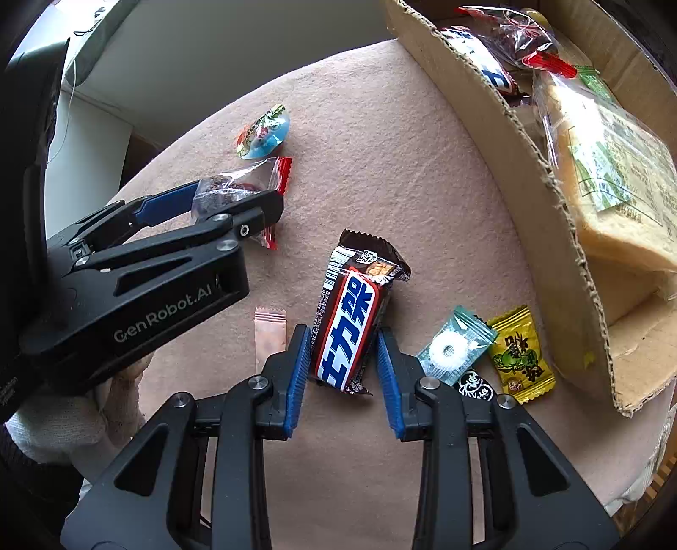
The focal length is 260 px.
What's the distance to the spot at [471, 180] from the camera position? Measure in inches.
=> 4.5 in or so.
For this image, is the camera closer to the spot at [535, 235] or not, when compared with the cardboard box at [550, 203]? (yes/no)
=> No.
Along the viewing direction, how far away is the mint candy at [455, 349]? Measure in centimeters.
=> About 10.4 cm from the camera.
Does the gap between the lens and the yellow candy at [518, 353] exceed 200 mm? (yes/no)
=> No.
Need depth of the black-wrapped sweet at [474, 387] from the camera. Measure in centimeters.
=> It's 9.9 cm away.
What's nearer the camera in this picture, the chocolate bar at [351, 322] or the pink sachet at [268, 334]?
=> the chocolate bar
